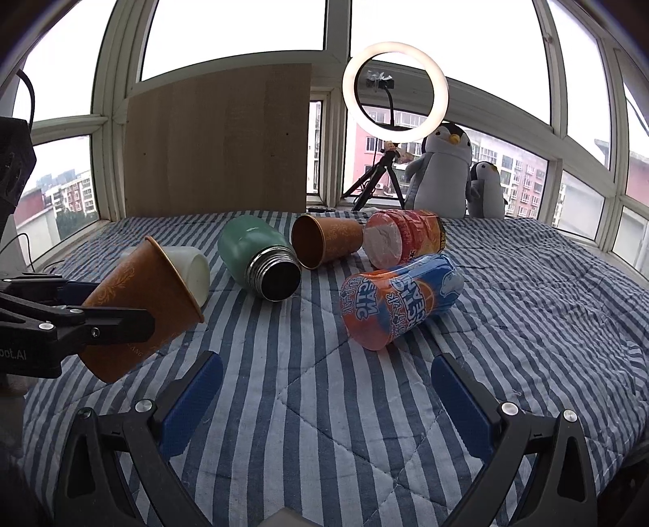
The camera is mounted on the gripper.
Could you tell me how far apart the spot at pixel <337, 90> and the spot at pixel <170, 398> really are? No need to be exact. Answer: approximately 27 in
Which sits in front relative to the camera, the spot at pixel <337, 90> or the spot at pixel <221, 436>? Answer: the spot at pixel <221, 436>
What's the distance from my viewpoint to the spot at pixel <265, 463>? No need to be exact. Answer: approximately 5 in
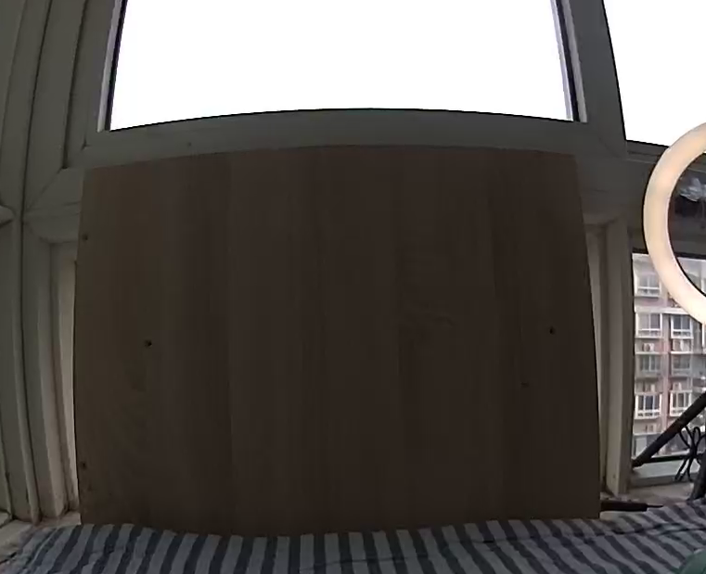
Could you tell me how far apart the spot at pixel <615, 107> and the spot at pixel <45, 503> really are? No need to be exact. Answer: approximately 34 in
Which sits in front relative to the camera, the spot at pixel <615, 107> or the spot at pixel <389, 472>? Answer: the spot at pixel <389, 472>
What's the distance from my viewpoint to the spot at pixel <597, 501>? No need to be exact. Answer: approximately 21 in
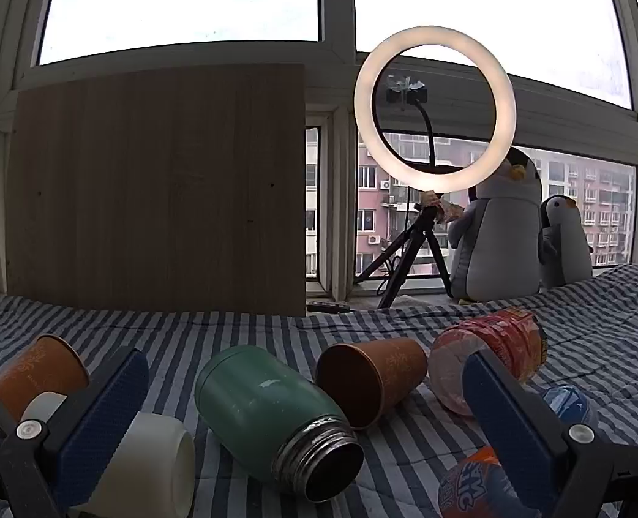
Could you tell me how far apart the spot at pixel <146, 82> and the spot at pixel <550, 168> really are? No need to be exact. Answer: approximately 34 in
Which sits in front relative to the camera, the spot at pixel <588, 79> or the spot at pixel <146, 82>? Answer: the spot at pixel <146, 82>
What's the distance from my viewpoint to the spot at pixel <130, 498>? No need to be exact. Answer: approximately 6 in
